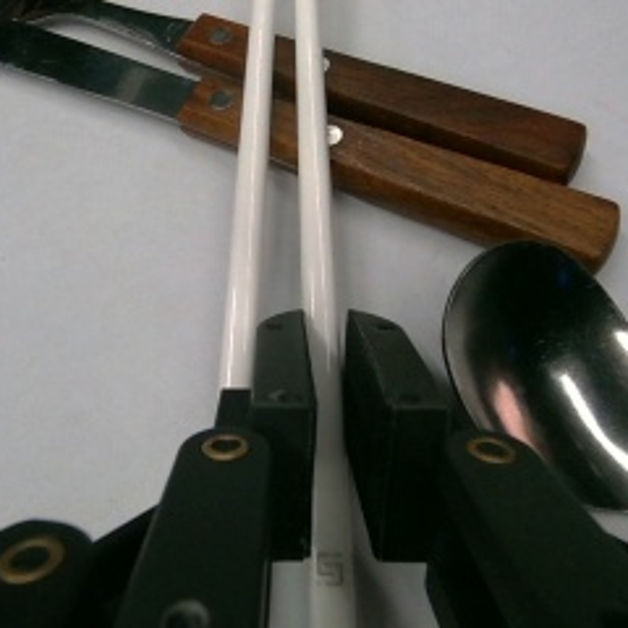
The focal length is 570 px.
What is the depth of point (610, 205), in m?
0.11
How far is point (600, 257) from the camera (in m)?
0.11
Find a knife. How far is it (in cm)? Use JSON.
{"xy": [495, 205], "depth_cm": 11.2}
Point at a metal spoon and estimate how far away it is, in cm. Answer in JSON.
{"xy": [542, 351], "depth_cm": 9.6}
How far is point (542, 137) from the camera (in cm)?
11.6
